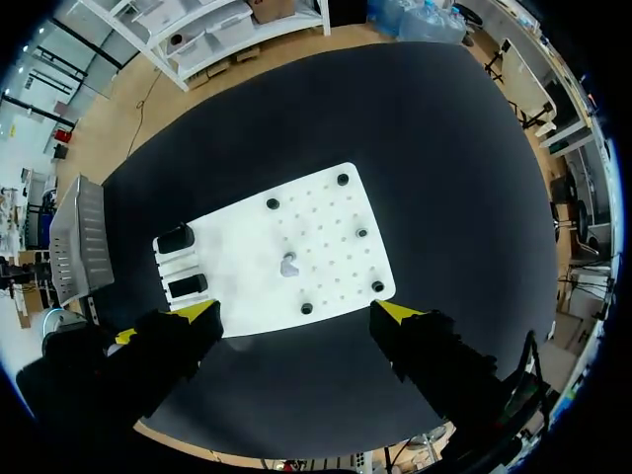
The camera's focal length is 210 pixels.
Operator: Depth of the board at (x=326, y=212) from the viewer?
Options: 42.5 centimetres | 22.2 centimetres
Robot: 22.2 centimetres
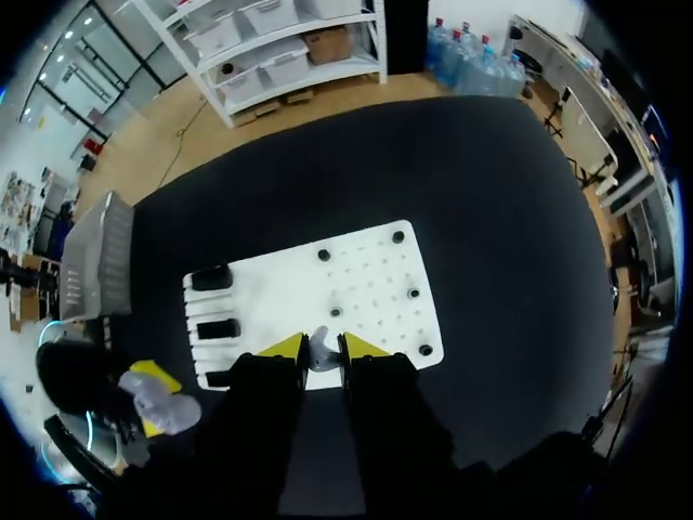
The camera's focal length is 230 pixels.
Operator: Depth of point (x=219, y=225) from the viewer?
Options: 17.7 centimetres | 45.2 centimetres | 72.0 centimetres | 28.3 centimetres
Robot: 28.3 centimetres
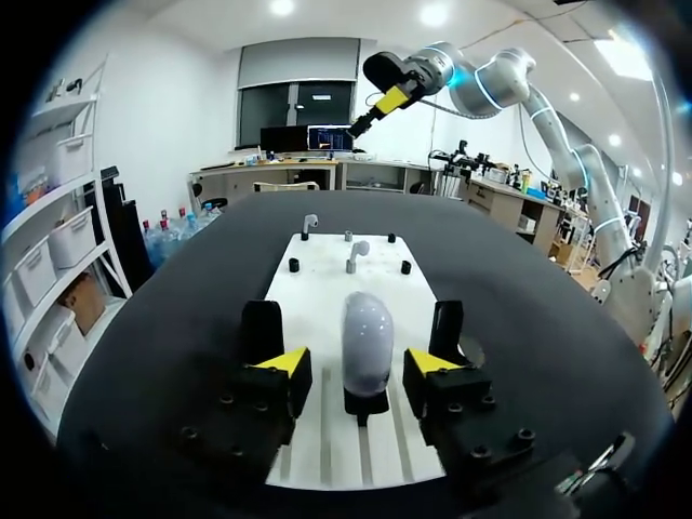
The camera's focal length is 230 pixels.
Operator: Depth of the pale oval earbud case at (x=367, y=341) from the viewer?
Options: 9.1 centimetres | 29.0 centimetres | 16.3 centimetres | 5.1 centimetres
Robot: 9.1 centimetres
